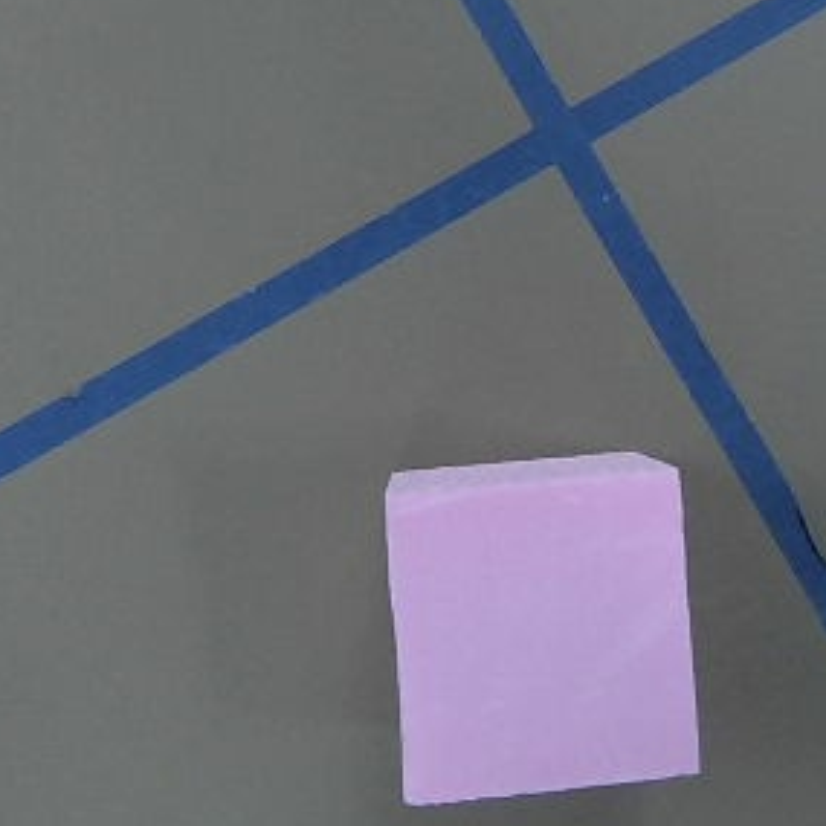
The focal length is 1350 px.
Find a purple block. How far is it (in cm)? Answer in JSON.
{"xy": [531, 569], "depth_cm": 25.3}
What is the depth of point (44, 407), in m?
0.320
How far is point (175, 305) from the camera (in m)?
0.324
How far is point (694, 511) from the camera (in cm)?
33.6
